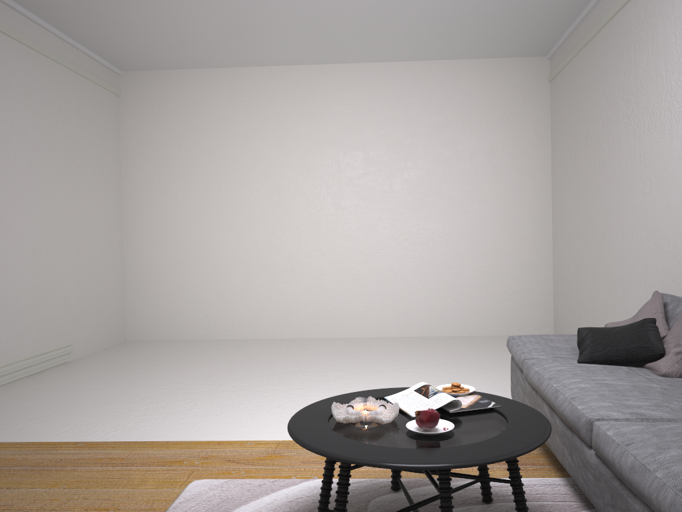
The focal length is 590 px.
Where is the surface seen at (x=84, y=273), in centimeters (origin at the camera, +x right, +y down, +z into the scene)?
(-292, 18, 616)

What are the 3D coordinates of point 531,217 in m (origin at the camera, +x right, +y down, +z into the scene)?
(1.94, -0.45, 6.84)

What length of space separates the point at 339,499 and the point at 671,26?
3.68 m

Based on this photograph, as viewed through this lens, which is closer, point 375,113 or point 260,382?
point 260,382

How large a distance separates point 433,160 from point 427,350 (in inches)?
88.6

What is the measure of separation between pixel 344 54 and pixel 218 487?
514 cm

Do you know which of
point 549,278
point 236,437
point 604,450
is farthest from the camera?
point 549,278

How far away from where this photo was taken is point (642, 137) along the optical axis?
4.36 m

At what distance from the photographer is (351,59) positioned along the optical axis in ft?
22.1

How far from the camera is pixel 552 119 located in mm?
6738

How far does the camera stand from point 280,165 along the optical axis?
6.96 meters

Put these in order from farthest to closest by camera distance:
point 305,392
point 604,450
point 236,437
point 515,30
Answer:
point 515,30 → point 305,392 → point 236,437 → point 604,450

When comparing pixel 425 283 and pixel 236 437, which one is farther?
pixel 425 283

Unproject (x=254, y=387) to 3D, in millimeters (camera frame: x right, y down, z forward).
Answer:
(-853, 1017, 4585)

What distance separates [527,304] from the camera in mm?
6868

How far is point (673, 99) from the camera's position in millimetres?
3866

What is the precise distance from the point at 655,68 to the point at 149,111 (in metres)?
5.44

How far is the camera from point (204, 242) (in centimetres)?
702

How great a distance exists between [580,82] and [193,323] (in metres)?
5.01

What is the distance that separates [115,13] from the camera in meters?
5.30

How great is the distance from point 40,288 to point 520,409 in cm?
475

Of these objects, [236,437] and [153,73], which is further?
[153,73]

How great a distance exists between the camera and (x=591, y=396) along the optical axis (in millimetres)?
2419
